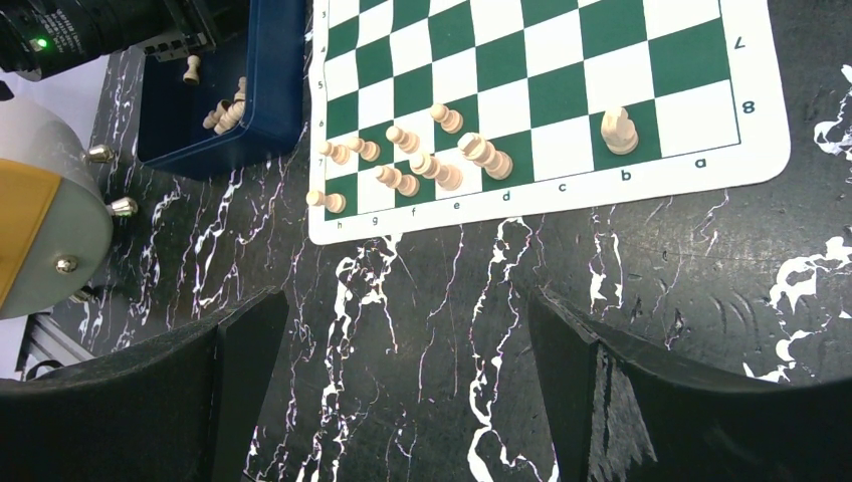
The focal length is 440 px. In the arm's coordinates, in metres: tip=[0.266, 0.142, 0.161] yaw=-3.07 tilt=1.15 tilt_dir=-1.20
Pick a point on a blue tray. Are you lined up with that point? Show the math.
Blue tray: at (267, 131)
Where the gripper would land if it went straight down: (540, 310)
Gap right in the picture ≈ -0.222 m
Gap up in the picture ≈ 0.161 m
Picture right, in the arm's axes = (cos(yaw), sin(yaw)) = (cos(-3.07), sin(-3.07)) = (-0.997, -0.072)
Picture up, in the arm's axes = (-sin(yaw), cos(yaw)) = (0.072, -0.997)
Move = gap right × picture right + gap up × picture up = -0.222 × (-0.997, -0.072) + 0.161 × (0.072, -0.997) = (0.233, -0.145) m
New position = tip + move = (0.266, 0.142) + (0.233, -0.145) = (0.499, -0.003) m
Length of the move = √(0.233² + (-0.145)²) = 0.274 m
Lined up (within 0.02 m)? 0.274 ≥ 0.02, so no
